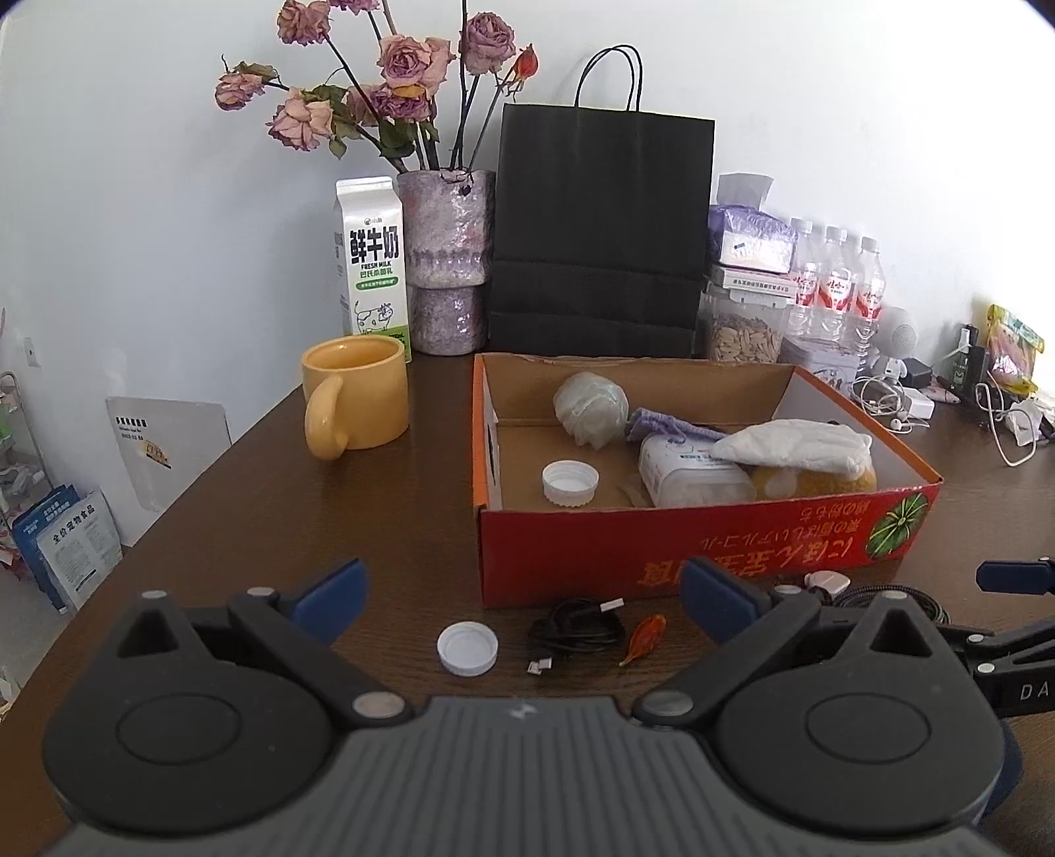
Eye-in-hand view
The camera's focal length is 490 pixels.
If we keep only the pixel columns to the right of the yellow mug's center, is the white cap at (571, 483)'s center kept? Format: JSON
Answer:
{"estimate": "yes"}
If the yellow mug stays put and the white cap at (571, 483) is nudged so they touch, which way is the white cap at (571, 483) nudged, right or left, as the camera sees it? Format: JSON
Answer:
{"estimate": "left"}
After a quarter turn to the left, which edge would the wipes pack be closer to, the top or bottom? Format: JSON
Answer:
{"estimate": "top"}
